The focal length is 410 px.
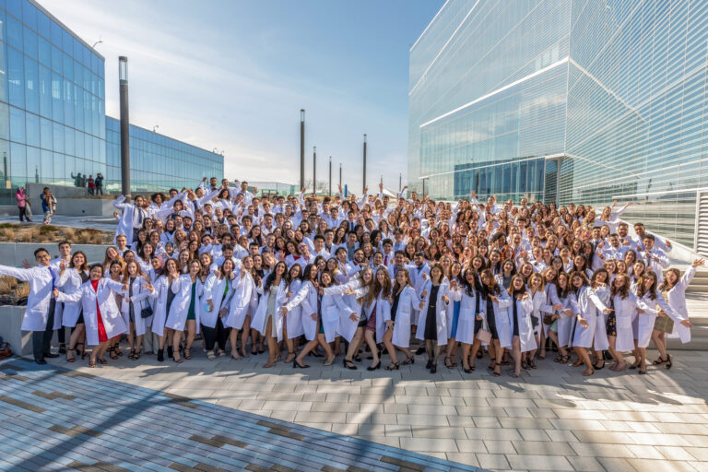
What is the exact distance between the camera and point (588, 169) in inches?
750

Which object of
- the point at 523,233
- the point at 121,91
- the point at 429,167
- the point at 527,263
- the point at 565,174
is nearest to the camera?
the point at 527,263

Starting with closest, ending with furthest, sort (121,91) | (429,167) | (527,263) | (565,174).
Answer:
(527,263) → (121,91) → (565,174) → (429,167)

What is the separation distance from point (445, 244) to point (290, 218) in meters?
4.21

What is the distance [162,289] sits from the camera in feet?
22.0

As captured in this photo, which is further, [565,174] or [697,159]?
[565,174]

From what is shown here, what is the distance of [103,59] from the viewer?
35.6 meters

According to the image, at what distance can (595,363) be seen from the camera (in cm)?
660

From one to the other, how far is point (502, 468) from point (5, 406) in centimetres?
570

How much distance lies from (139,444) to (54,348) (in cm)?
406

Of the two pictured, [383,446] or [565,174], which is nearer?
[383,446]

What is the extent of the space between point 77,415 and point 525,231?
28.9 ft

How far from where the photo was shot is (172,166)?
2244 inches

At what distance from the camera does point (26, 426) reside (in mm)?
4547

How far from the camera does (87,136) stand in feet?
107

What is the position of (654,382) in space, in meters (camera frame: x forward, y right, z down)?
(5.98, 4.34, 2.12)

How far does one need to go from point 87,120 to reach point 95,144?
2.10 m

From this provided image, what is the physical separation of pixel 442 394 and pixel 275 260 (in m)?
3.52

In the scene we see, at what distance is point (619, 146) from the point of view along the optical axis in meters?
15.8

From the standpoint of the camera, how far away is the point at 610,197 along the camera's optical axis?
53.9 feet

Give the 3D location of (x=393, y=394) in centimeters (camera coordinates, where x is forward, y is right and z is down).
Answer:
(548, 52, 210)

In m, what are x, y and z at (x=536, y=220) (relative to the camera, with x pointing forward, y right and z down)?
(10.33, 4.55, -0.38)

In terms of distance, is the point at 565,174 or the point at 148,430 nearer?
the point at 148,430
